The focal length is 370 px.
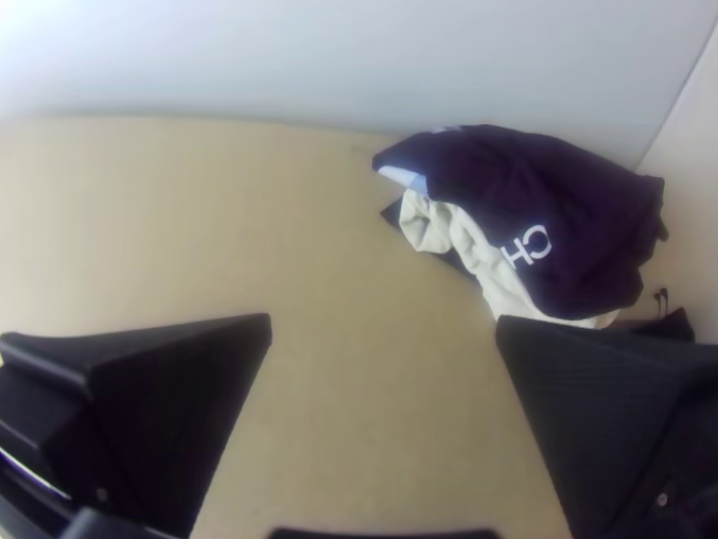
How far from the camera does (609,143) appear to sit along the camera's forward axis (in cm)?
57.5

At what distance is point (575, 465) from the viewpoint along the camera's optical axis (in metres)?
0.063

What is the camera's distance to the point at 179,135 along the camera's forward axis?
0.480m

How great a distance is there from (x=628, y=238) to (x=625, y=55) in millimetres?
446

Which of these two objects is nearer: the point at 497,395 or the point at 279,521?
the point at 279,521

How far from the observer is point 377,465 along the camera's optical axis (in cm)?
27.5

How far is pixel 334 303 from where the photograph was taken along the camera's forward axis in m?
0.357

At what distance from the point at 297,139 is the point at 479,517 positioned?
0.504m

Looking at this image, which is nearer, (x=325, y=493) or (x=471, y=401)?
(x=325, y=493)

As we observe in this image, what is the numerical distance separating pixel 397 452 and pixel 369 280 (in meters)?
0.174

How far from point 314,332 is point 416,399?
0.112m

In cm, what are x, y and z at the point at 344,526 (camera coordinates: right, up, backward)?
(-1.6, -21.0, -24.2)

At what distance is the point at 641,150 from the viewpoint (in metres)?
0.568

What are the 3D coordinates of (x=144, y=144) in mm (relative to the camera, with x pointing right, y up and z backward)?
(-332, 179, -463)

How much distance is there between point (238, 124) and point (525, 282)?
45.3 centimetres

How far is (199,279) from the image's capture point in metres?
0.355

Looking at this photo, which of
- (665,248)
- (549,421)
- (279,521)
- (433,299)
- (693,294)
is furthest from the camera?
(693,294)

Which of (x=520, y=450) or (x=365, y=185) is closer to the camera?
(x=520, y=450)

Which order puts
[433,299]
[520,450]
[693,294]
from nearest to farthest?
[520,450], [433,299], [693,294]

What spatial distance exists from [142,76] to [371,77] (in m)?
0.458

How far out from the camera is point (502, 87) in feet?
1.719

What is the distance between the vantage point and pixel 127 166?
0.436m

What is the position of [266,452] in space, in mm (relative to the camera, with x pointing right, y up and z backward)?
(-79, -155, -272)
